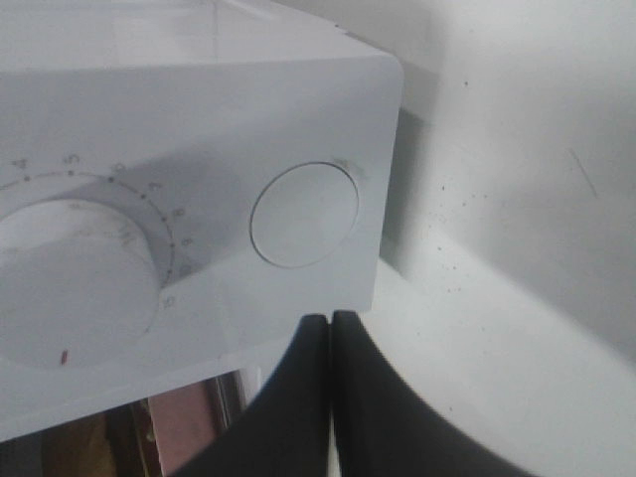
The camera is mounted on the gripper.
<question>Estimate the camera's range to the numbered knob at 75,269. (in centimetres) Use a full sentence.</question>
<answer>The distance from the camera to the numbered knob at 75,269 is 10.4 centimetres.</answer>
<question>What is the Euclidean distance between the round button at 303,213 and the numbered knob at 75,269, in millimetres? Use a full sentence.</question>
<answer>The round button at 303,213 and the numbered knob at 75,269 are 63 millimetres apart.</answer>
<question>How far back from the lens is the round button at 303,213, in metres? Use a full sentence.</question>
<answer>Measured from the camera, the round button at 303,213 is 0.145 metres away.</answer>
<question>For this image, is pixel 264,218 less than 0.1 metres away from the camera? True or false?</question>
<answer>false</answer>
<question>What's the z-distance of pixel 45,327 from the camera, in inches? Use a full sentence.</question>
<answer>Along the camera's viewing axis, pixel 45,327 is 4.2 inches out.</answer>
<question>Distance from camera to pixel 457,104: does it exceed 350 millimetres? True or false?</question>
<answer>false</answer>
